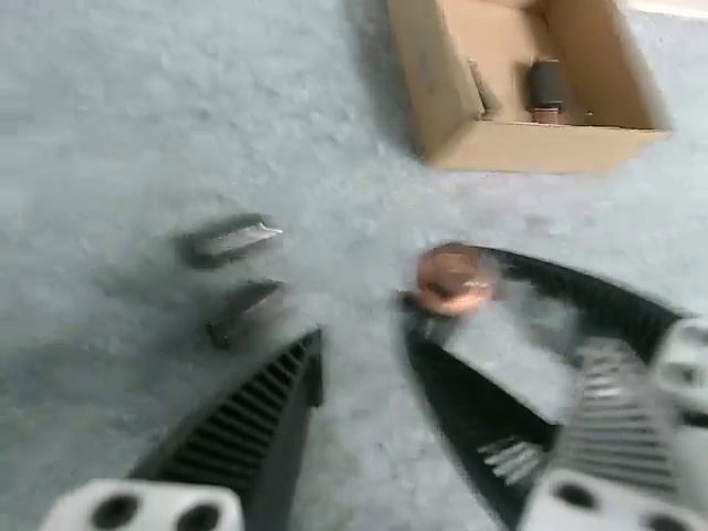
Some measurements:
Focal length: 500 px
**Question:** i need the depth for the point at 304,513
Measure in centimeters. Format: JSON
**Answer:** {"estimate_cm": 19.6}

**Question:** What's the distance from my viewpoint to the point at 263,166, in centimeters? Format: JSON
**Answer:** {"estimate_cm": 24.3}

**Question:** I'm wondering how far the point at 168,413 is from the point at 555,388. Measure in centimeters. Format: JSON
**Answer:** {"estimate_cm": 18.7}

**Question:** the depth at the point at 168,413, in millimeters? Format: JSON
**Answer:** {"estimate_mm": 191}

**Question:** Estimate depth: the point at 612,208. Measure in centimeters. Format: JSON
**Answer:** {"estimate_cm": 32.3}

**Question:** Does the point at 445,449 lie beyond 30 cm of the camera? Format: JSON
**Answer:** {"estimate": false}

